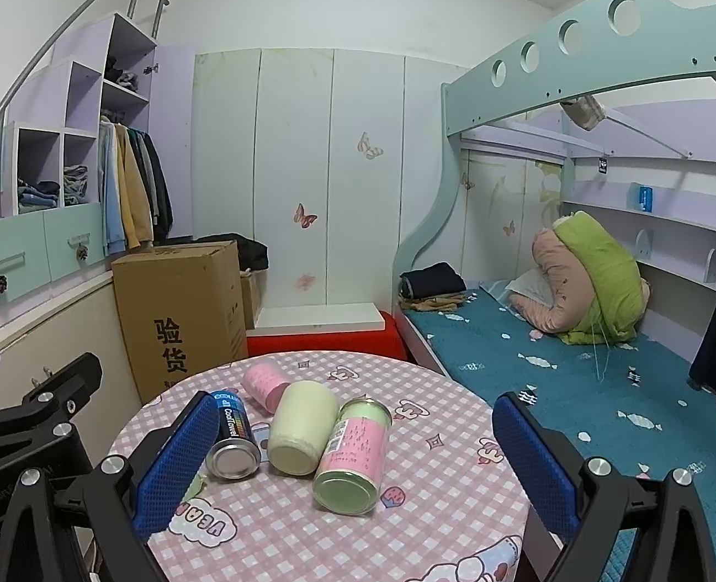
How far into the scene is the surface at (330, 271), counting from the camera, in meters? 1.87 m or so.
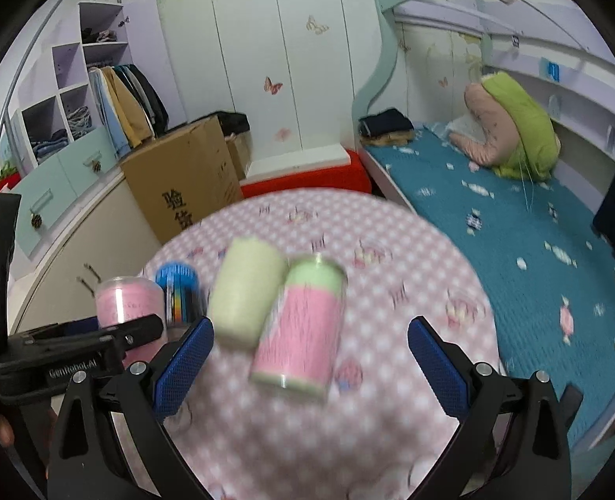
How far into the scene is the surface at (216, 347), counting from the camera, in meters? 0.25 m or so.
